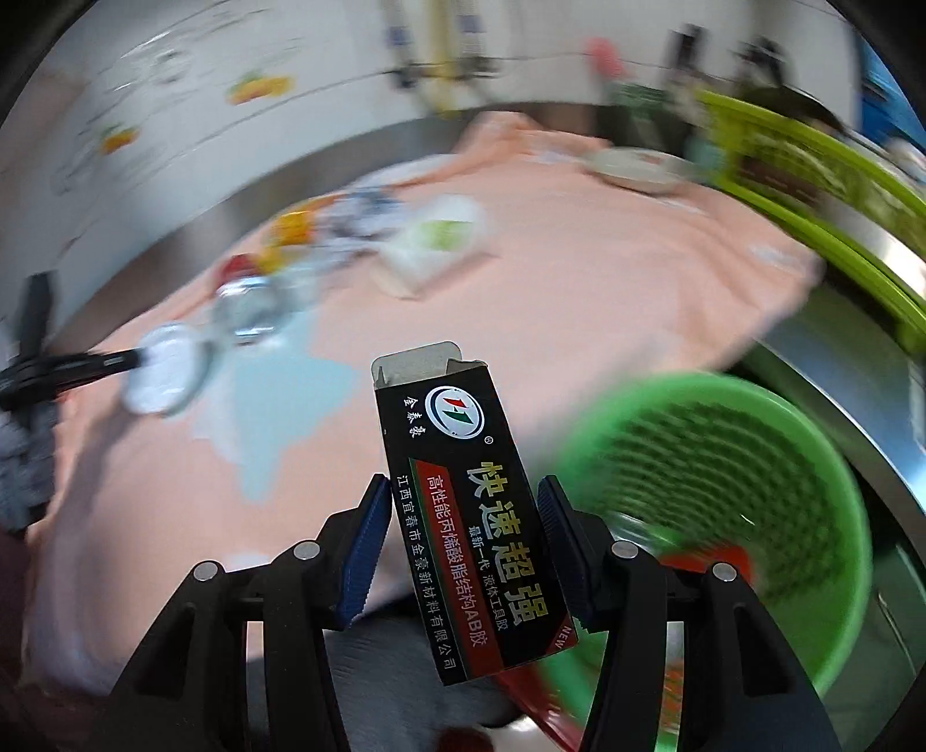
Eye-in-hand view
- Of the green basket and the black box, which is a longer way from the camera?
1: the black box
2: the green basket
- 2
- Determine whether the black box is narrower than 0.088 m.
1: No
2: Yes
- 2
